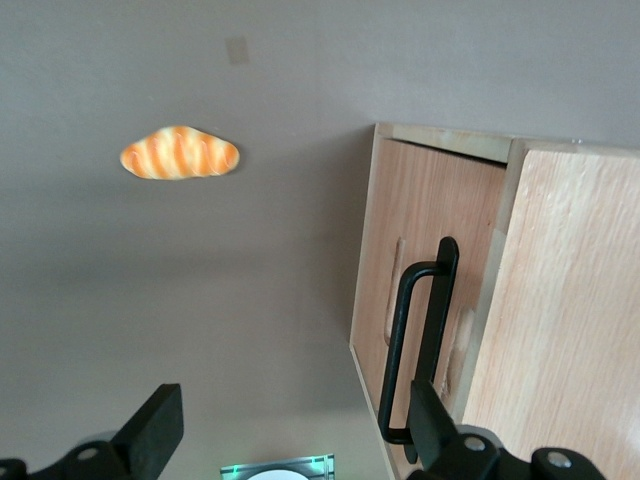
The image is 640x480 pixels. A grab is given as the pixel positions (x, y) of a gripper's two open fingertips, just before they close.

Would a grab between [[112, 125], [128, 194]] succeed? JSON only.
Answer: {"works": false, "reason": "slips"}

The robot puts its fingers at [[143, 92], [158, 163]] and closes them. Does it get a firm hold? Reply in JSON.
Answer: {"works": false, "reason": "finger_hits_object"}

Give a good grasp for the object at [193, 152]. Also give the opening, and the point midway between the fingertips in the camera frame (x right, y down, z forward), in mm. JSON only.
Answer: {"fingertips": [[176, 117], [188, 185]], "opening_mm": 83, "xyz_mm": [-173, -116, 477]}

